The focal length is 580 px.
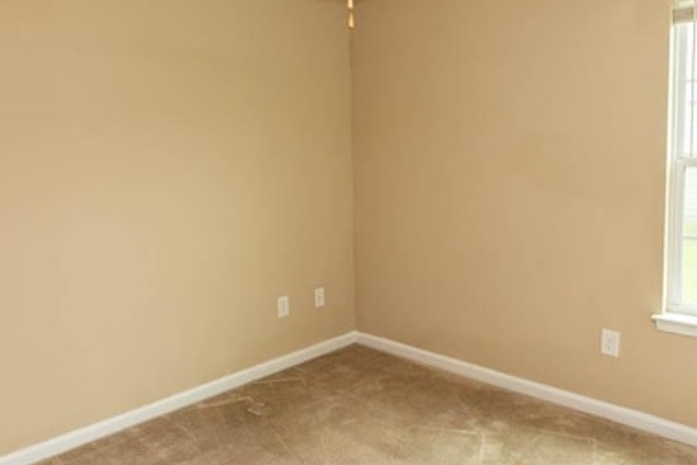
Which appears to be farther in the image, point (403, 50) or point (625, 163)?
point (403, 50)

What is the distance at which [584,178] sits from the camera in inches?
111

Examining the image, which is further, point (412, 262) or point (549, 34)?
point (412, 262)

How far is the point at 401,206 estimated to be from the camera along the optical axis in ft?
12.0

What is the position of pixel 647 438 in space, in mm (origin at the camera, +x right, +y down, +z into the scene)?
(1383, 944, 2689)

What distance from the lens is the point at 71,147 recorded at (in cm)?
264

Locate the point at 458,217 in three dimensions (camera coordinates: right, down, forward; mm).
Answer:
(651, -92, 3377)

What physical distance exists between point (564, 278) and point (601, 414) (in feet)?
2.25

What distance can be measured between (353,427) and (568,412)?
3.60ft

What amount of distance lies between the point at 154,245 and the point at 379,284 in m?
1.53

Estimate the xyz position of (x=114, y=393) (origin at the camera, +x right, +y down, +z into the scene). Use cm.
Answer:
(-115, 79, 292)

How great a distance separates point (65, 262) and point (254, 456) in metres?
1.23

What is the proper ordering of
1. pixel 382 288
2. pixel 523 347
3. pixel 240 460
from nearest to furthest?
pixel 240 460
pixel 523 347
pixel 382 288

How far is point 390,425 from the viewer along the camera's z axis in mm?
2906

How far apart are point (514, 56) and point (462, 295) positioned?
1.39m

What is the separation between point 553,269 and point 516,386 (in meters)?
0.71

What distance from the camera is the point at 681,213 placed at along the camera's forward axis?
8.53 feet

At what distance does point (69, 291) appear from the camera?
107 inches

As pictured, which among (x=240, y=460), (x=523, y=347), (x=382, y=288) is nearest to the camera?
(x=240, y=460)

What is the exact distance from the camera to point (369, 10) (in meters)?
3.62

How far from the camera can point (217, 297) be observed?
10.8 ft

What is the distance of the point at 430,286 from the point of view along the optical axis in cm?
359

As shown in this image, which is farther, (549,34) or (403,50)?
(403,50)
